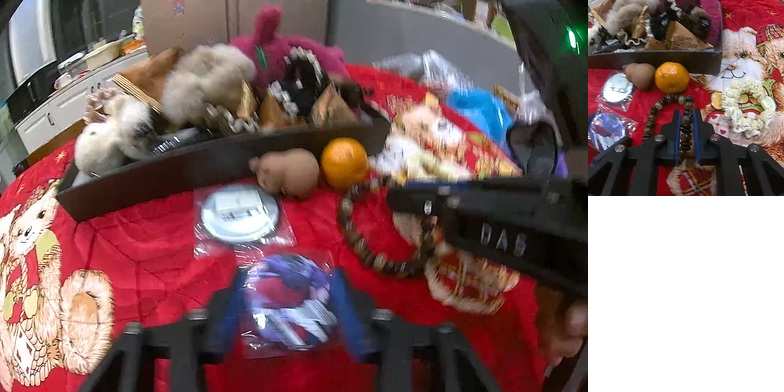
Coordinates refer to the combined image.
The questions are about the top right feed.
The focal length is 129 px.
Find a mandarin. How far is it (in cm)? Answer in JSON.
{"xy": [671, 77], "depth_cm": 13.7}
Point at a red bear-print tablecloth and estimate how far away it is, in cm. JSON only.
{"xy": [742, 8], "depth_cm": 24.9}
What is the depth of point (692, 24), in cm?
14.2
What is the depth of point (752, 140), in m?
0.111
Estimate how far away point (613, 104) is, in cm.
16.0
